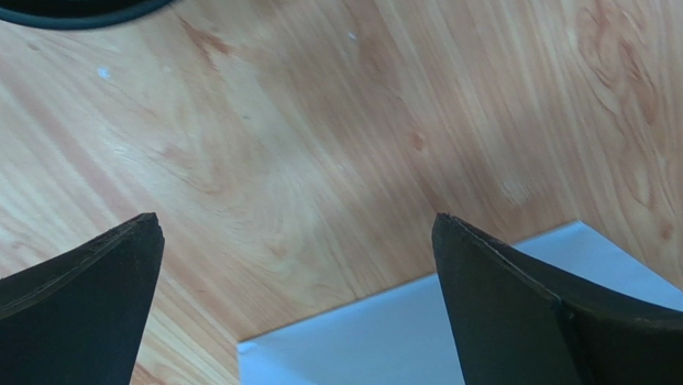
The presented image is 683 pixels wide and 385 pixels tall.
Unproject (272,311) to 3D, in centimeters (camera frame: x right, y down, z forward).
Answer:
(-3.9, 6.6, 26.3)

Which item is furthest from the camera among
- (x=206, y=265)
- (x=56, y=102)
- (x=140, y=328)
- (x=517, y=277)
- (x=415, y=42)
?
(x=206, y=265)

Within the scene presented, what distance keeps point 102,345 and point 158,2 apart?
0.08 m

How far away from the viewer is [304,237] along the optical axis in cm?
24.7

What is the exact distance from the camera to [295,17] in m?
0.20

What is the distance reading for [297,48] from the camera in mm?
204

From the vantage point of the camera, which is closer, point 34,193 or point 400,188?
point 34,193

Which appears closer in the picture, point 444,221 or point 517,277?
point 517,277

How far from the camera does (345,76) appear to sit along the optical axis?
215 millimetres

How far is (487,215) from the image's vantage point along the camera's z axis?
0.27 m

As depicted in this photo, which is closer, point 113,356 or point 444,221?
point 113,356

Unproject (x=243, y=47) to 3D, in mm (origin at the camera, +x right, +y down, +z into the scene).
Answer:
(-42, -62, 198)

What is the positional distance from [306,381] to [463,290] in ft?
0.44

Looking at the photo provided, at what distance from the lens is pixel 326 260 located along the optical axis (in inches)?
10.10

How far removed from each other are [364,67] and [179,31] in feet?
0.27

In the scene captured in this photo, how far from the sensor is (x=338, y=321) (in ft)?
0.86

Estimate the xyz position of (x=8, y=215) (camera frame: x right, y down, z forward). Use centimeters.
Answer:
(-15.2, 1.1, 20.3)

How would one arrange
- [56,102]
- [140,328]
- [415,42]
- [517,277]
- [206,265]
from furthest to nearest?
1. [206,265]
2. [415,42]
3. [56,102]
4. [140,328]
5. [517,277]

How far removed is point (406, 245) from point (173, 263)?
0.407 ft

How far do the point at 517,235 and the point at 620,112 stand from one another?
0.277ft

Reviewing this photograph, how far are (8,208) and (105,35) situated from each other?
92 millimetres

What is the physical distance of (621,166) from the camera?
0.910ft

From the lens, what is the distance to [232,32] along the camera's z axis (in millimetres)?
194
